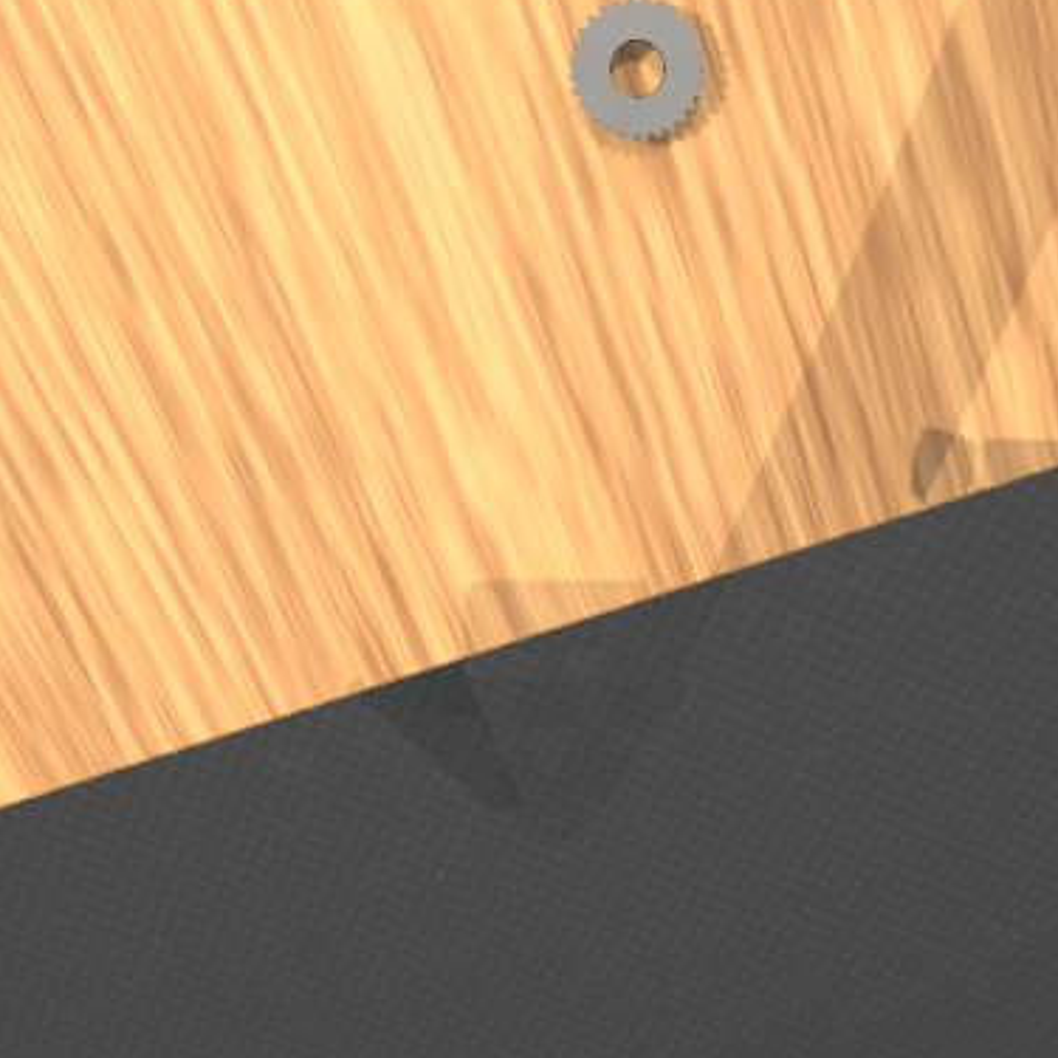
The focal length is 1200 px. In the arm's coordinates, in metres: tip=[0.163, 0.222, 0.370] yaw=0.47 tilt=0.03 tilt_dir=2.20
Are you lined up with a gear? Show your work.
Gear: pixel (670, 49)
Going straight down, the gripper lands at: (586, 308)
Gap right in the picture ≈ 0.024 m
Gap up in the picture ≈ 0.080 m
Picture right, in the arm's axes = (cos(yaw), sin(yaw)) = (cos(0.47), sin(0.47)) = (0.892, 0.453)
Picture up, in the arm's axes = (-sin(yaw), cos(yaw)) = (-0.453, 0.892)
Move = gap right * picture right + gap up * picture up = 0.024 * (0.892, 0.453) + 0.080 * (-0.453, 0.892) = (-0.015, 0.082) m
Target = tip + move = (0.163, 0.222) + (-0.015, 0.082) = (0.148, 0.304) m
Distance to move = sqrt((-0.015)^2 + 0.082^2) = 0.083 m
Lined up (within 0.02 m)? 0.083 >= 0.02, so no
